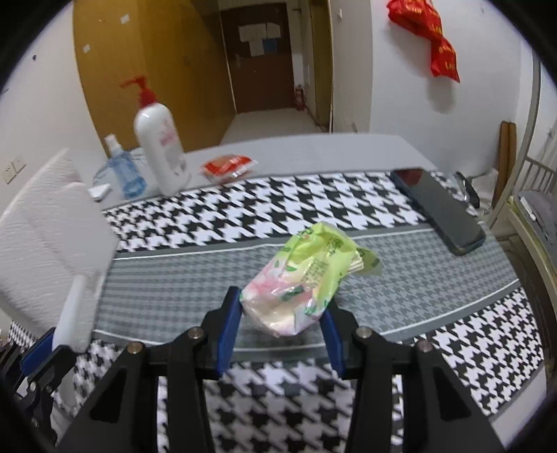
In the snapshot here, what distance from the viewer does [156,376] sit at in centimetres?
6.3

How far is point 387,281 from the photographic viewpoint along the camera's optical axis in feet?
0.578

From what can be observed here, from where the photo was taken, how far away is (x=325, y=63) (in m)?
1.816

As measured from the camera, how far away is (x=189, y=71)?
1.356m

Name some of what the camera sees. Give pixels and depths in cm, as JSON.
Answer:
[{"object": "counter", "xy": [348, 153], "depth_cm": 34.2}, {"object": "dark flat case", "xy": [439, 209], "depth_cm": 21.6}, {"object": "flat red packet", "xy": [228, 166], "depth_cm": 29.8}, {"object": "black-and-white houndstooth cloth", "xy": [313, 202], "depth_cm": 25.9}, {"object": "small blue spray bottle", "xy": [124, 171], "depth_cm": 29.5}]

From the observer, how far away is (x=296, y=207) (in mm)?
257

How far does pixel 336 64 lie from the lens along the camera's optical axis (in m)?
1.271

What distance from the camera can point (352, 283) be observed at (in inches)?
7.09

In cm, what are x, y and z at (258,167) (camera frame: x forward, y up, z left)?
(33.0, 11.1, 3.3)

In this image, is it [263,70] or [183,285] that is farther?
[263,70]

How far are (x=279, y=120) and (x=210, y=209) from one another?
9.806 feet

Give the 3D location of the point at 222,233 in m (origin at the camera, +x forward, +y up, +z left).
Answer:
(0.238, 0.004, 0.064)

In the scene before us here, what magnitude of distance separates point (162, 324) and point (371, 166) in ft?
1.174

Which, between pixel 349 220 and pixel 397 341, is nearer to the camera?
pixel 397 341

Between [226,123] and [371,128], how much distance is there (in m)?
2.278

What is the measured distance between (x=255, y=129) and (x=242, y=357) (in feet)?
9.428

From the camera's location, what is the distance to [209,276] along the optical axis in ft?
0.658

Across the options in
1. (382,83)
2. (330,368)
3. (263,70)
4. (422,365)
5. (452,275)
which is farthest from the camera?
(263,70)
